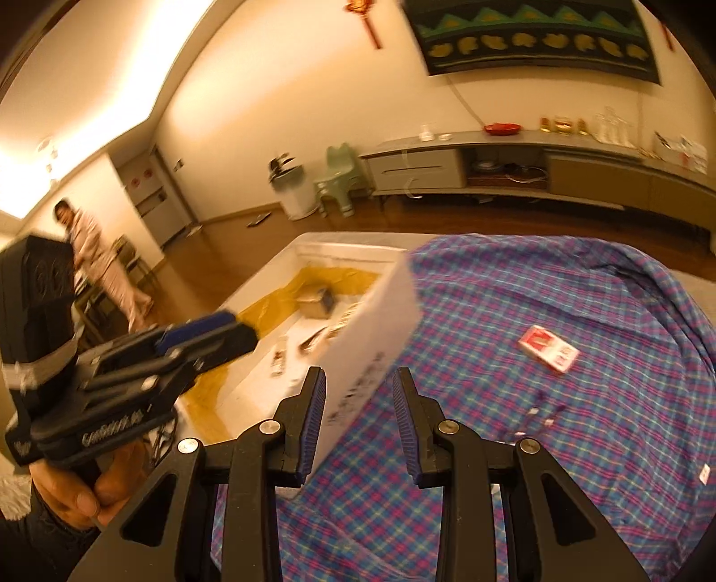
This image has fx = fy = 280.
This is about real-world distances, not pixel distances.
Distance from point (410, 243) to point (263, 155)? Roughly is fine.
about 263 centimetres
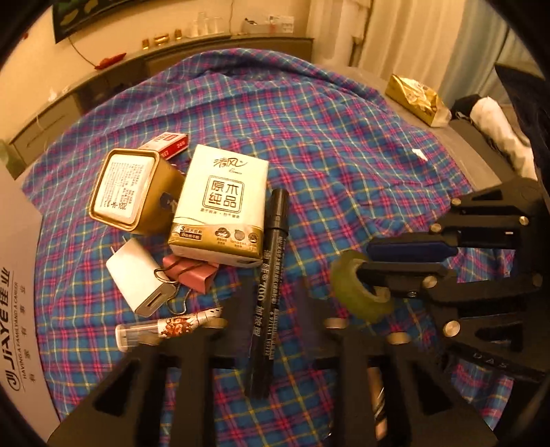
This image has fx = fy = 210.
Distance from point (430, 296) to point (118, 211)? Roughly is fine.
about 16 centimetres
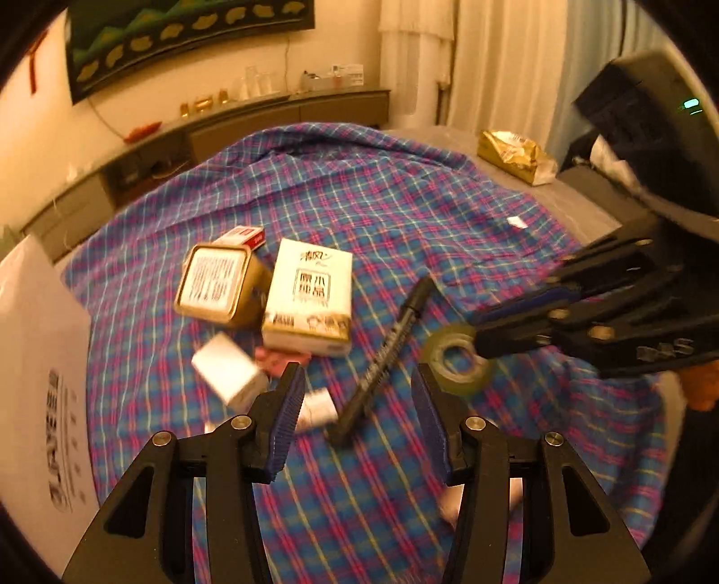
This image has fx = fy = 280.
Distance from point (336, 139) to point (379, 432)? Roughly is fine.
about 36 centimetres
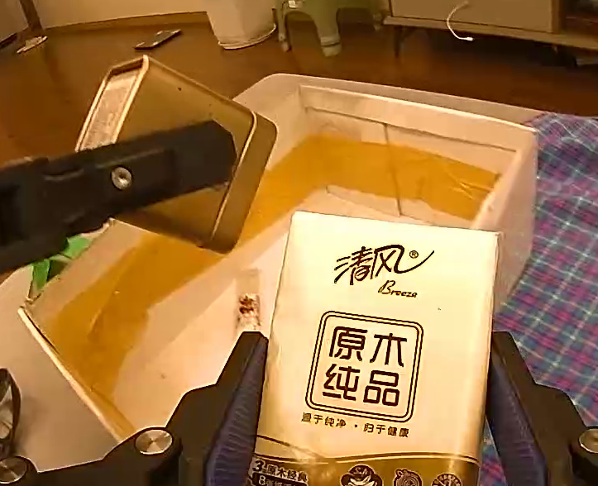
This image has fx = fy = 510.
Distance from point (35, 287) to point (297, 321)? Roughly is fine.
about 47 centimetres
